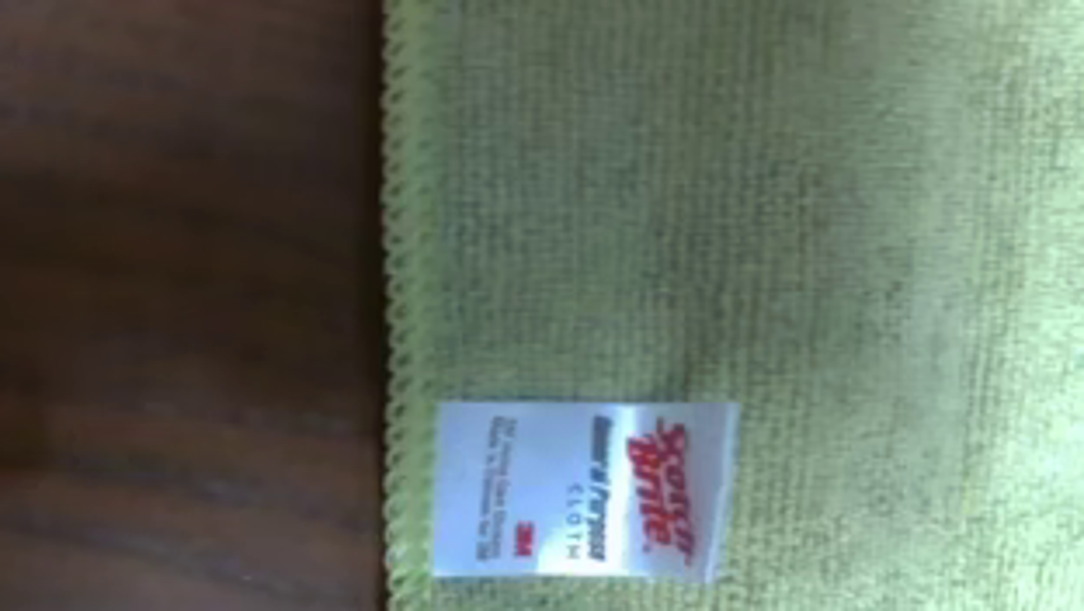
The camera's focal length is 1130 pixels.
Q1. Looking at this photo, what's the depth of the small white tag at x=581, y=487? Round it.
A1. 14cm.

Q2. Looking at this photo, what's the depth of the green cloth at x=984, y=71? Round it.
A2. 14cm.

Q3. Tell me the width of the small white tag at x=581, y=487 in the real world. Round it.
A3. 2cm.

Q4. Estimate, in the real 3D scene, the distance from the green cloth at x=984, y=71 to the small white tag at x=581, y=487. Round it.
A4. 8cm.

